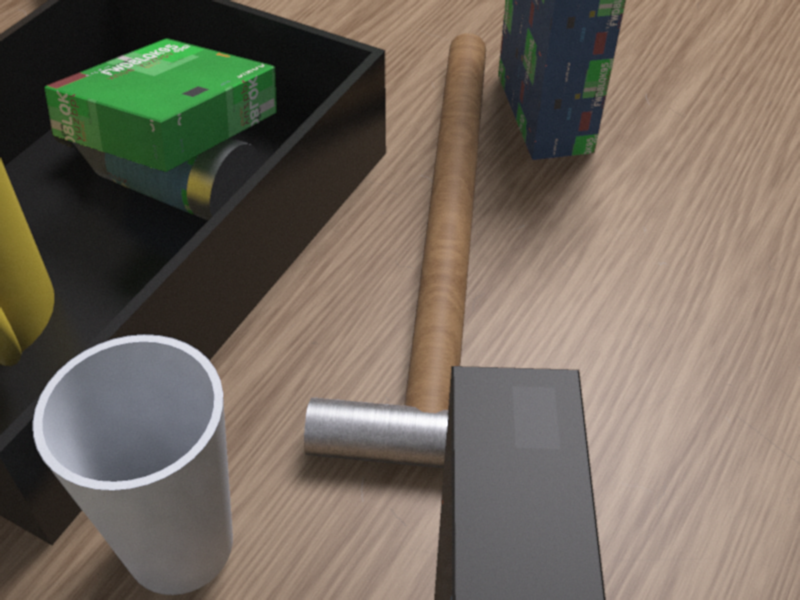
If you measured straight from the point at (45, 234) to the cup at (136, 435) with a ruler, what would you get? Around 19.7 cm, point to point.
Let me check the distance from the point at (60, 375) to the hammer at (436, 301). Roughly 19.4 cm in a straight line.
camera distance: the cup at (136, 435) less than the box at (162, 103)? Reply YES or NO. YES
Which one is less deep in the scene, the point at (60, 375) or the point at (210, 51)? The point at (60, 375) is nearer the lens.
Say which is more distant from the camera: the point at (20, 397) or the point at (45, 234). The point at (45, 234) is the more distant one.
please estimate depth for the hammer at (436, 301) About 47.3 cm.
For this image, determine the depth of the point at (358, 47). The camera is 53.1 cm from the point at (358, 47).
